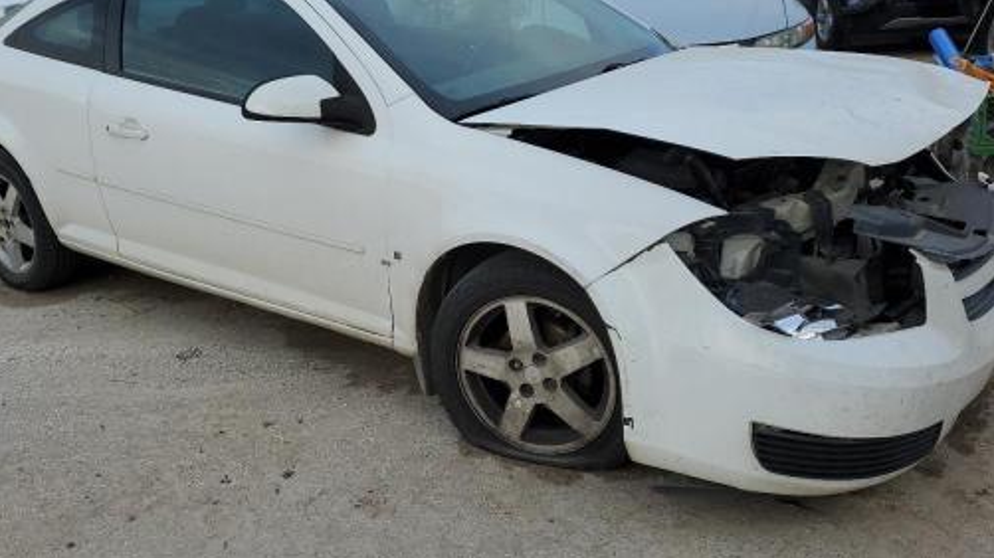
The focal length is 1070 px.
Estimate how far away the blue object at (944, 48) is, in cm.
555.5
